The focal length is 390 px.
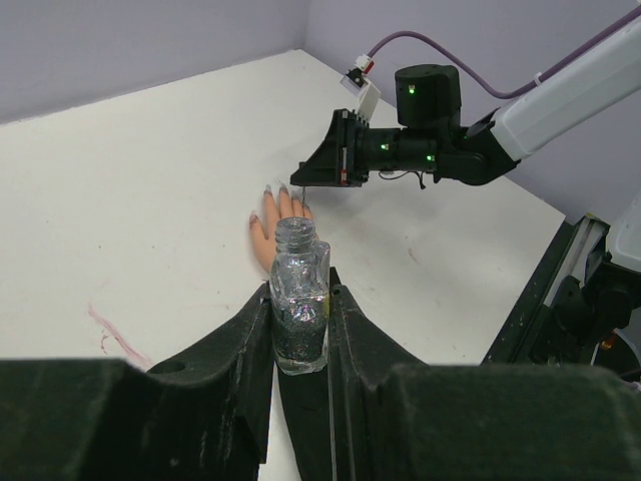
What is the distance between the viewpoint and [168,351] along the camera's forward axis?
1.337 ft

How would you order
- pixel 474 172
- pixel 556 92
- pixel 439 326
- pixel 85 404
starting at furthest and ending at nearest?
pixel 439 326
pixel 474 172
pixel 556 92
pixel 85 404

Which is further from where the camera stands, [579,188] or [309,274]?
[579,188]

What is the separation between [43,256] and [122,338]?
0.145 meters

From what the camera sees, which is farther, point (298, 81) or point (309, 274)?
point (298, 81)

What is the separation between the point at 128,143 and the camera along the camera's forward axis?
0.596 metres

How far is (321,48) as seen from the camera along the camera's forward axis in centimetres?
94.5

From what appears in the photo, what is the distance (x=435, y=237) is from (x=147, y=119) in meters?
0.507

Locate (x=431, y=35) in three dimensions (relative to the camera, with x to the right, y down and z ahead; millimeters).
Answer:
(215, -416, 772)

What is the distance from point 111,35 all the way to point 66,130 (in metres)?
0.168

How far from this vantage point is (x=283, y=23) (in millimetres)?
876

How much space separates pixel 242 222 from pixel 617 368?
556 mm

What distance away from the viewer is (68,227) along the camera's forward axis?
0.475 metres

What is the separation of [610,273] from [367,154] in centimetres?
32.3

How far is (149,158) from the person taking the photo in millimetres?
585

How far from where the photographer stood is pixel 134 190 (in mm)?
537

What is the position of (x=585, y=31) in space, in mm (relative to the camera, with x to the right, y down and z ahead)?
(420, -342, 622)

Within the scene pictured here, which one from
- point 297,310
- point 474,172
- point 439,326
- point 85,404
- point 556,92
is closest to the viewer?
point 85,404

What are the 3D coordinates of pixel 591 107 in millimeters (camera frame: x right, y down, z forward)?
(259, -133, 374)

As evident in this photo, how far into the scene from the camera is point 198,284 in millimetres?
467

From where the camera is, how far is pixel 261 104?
2.463ft

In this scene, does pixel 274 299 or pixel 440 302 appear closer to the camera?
pixel 274 299

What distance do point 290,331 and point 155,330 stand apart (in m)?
0.352
